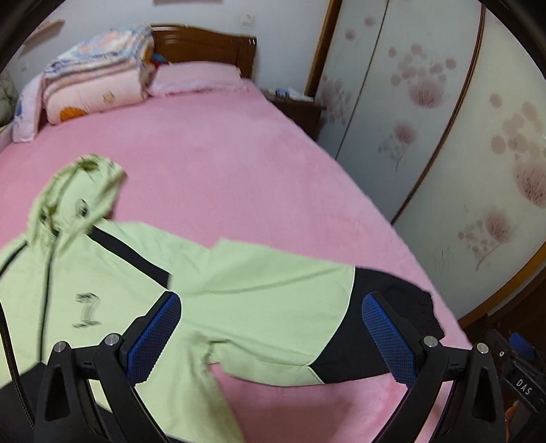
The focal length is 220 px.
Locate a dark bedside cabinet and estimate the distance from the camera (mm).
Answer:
(295,109), 1428 mm

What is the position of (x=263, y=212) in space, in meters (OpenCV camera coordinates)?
(-0.018, -0.018, 0.421)

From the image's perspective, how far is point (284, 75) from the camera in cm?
157.2

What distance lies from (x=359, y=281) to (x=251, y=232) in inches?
7.87

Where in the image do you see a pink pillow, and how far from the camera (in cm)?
(200, 75), 107.9 cm

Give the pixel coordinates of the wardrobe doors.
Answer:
(448, 117)

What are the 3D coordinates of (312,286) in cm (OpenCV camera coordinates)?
(5.8, 9.4, 30.4)

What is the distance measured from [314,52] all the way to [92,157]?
1.916m

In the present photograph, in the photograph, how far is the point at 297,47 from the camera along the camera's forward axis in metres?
1.410

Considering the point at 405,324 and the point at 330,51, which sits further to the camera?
the point at 330,51

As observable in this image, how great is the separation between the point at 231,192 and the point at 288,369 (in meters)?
0.350

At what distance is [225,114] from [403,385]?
0.999 meters

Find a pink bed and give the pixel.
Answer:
(235, 176)

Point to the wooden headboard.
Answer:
(203, 46)

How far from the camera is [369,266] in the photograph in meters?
0.364

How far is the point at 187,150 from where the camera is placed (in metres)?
0.556

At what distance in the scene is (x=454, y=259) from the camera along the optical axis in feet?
2.482

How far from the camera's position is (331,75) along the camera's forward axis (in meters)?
1.475

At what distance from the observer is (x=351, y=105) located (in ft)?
4.414

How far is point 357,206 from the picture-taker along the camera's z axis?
1.641 ft

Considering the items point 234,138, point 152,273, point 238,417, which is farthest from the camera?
point 234,138

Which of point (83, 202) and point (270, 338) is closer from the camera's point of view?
point (270, 338)
